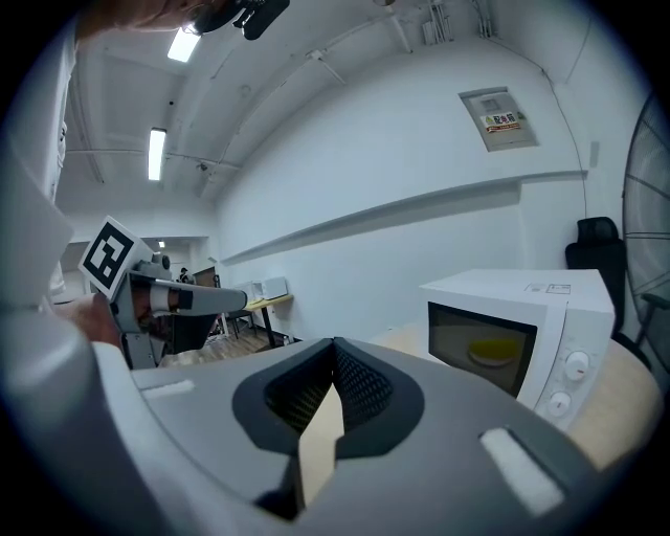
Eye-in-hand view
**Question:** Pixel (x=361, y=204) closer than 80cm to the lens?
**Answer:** No.

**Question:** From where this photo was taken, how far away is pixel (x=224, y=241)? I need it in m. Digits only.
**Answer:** 2.943

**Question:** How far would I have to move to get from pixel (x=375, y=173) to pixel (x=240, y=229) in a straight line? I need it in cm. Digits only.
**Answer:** 236.1

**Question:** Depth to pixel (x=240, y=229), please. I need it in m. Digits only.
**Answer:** 2.442

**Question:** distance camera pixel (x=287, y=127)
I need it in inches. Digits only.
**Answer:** 64.0

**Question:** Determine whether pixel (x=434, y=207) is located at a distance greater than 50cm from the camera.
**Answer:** Yes.

